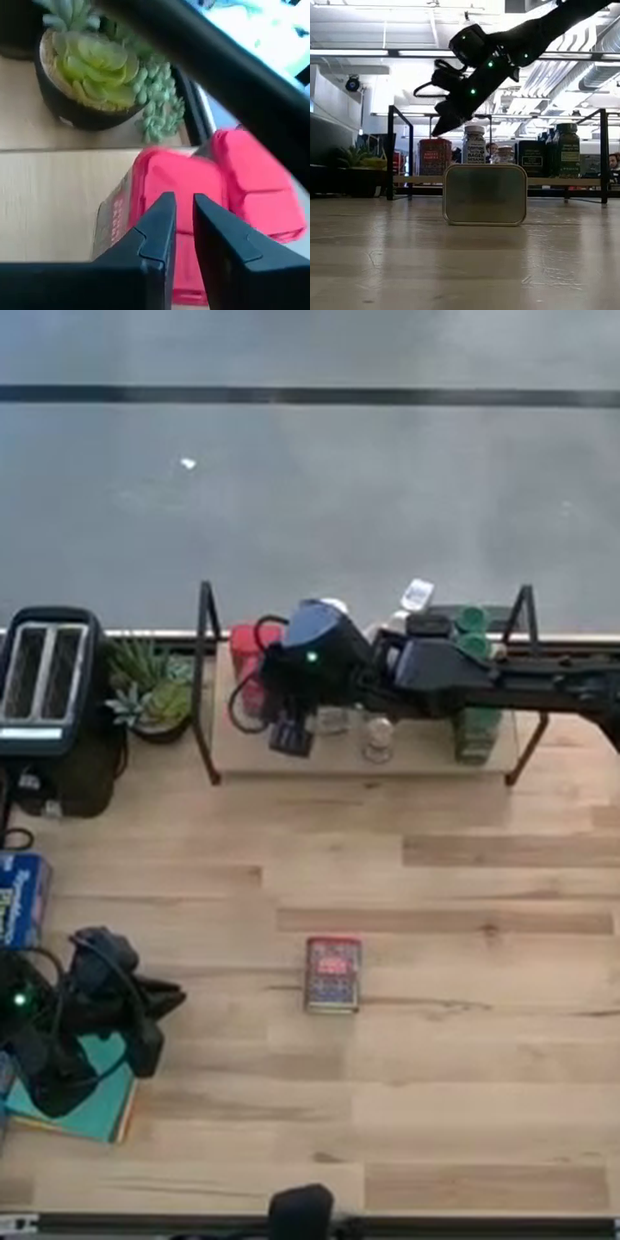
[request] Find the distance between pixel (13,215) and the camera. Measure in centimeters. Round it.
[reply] 17
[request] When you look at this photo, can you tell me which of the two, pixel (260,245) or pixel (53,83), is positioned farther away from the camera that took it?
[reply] pixel (53,83)
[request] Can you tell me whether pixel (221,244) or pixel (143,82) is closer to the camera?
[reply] pixel (221,244)
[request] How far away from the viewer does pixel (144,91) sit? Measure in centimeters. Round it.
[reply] 22
